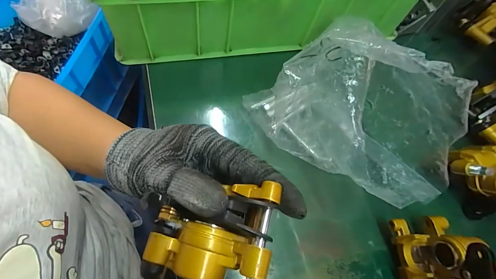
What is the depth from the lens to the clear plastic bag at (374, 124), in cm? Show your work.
Opposite edges: (245, 96), (439, 195)
Physical size across the view ≈ 21.6 cm
Size in pixels = √((439 − 245)² + (195 − 96)²) = 218 px
Focal length ≈ 260 px
Distance from the camera = focal length × physical size ÷ size in pixels = 260 × 21.6 ÷ 218 = 25.8 cm
